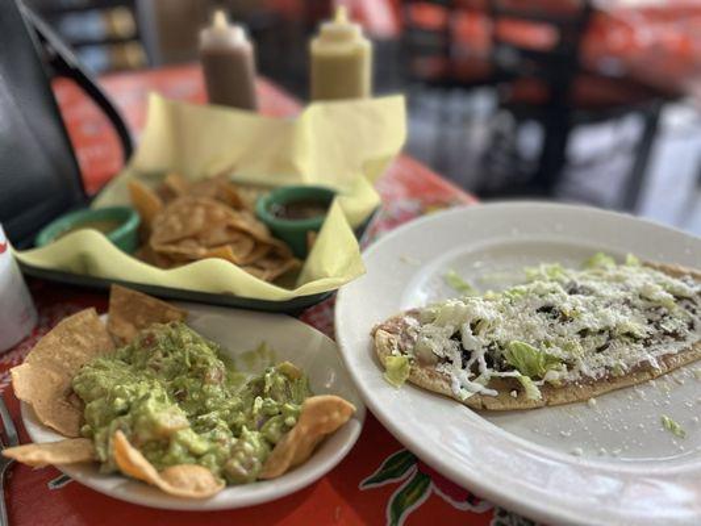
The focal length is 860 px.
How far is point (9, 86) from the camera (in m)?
0.515
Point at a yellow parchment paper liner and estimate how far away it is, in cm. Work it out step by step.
Location: (261, 163)
Edge pixels: (19, 253), (403, 142)
Apparent size = √((403 - 19)² + (253 - 142)²) = 400 px
Physical size ≈ 29.4 cm
Distance = focal length × physical size / apparent size = 860 × 29.4 / 400 = 63.2 cm
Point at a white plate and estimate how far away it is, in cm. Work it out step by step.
Location: (243, 341)
Edge pixels: (80, 483), (338, 362)
Apparent size = √((338 - 80)² + (483 - 362)²) = 285 px
Physical size ≈ 14.4 cm
Distance = focal length × physical size / apparent size = 860 × 14.4 / 285 = 43.5 cm
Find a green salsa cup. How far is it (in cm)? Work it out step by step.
Location: (99, 221)
Edge pixels: (38, 233), (138, 225)
Apparent size = √((138 - 38)² + (233 - 225)²) = 100 px
Physical size ≈ 6.3 cm
Distance = focal length × physical size / apparent size = 860 × 6.3 / 100 = 54.2 cm
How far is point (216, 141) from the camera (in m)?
0.647
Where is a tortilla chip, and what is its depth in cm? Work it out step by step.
Location: (61, 370)
Edge pixels: (40, 421), (87, 309)
Apparent size = √((87 - 40)² + (421 - 309)²) = 121 px
Physical size ≈ 6.0 cm
Distance = focal length × physical size / apparent size = 860 × 6.0 / 121 = 42.6 cm
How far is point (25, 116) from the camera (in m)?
0.525
